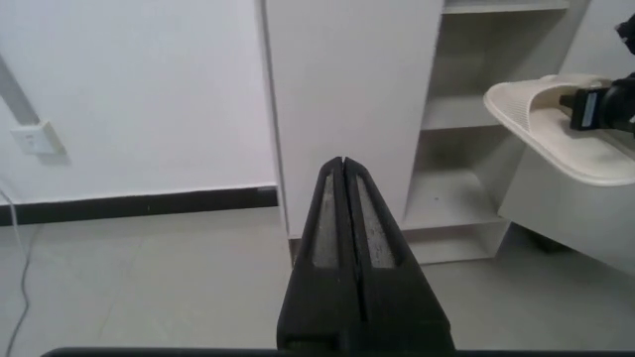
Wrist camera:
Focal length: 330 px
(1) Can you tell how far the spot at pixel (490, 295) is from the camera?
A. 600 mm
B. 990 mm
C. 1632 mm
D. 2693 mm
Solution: A
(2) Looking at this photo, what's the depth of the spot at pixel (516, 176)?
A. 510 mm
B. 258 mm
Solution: A
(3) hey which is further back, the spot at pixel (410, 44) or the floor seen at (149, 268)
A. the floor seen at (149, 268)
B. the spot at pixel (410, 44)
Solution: A
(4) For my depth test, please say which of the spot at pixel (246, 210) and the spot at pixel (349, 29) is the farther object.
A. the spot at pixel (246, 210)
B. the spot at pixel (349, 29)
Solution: A
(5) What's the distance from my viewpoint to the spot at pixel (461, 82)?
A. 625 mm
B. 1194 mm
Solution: A
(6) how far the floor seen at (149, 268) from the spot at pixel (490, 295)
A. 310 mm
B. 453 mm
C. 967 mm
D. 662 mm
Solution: D
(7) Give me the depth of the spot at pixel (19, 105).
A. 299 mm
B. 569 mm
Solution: B
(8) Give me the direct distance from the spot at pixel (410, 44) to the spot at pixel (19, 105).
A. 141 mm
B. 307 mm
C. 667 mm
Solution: C
